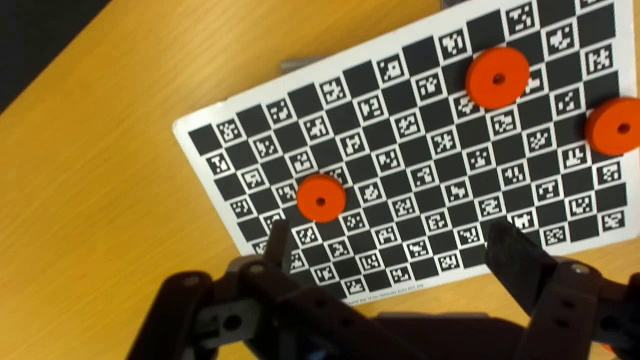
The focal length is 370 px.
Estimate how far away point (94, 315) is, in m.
0.372
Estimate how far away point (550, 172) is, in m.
0.258
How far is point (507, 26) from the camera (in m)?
0.222
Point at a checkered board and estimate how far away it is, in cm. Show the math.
Location: (445, 166)
Opposite edges: (212, 200), (592, 110)
Span in pixels = √((592 − 212)² + (200 − 110)²) = 391 px
Physical span ≈ 27.4 cm
Distance = focal length × physical span / span in pixels = 370 × 27.4 / 391 = 25.9 cm
